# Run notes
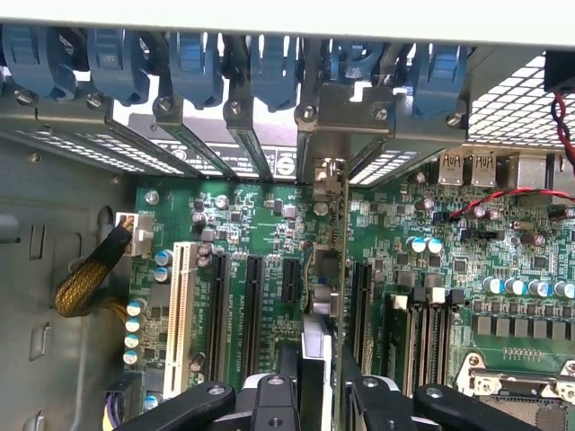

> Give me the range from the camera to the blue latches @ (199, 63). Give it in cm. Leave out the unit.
8.5
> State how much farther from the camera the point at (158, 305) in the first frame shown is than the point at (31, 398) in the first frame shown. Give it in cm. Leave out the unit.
6.0
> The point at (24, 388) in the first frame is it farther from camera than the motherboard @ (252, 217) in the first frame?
No
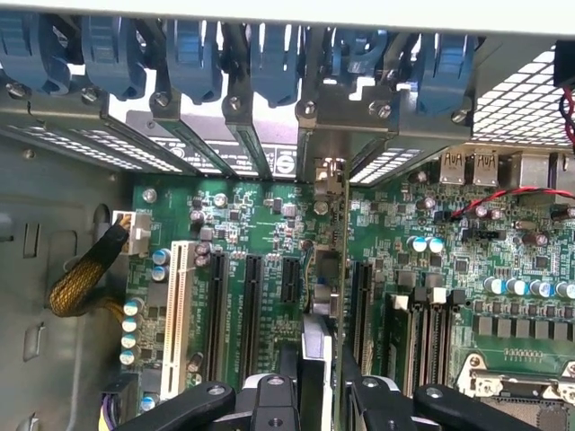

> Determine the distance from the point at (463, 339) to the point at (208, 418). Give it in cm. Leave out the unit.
16.4
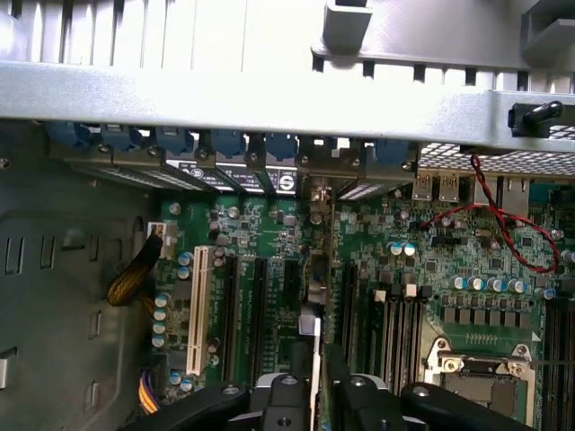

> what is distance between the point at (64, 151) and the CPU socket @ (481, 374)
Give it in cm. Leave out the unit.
28.0
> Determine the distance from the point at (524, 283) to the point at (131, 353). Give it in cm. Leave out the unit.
26.9
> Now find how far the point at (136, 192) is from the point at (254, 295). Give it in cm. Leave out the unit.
10.5
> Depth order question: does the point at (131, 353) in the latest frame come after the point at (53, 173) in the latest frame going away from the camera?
Yes
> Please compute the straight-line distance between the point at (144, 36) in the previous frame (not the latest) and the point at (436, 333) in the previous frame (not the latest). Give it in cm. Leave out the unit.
19.7
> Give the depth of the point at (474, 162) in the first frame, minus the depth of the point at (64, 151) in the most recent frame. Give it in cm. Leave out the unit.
4.8
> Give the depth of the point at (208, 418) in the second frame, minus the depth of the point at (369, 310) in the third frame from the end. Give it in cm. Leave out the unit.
-11.0
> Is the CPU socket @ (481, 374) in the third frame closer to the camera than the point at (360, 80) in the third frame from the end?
No
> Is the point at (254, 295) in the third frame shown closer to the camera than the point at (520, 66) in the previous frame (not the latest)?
No
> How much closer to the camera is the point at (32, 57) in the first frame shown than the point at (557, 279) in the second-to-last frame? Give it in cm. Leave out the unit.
11.5
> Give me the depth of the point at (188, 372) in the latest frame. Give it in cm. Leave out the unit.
23.4
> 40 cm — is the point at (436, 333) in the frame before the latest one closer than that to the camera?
Yes
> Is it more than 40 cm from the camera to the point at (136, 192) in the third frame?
No
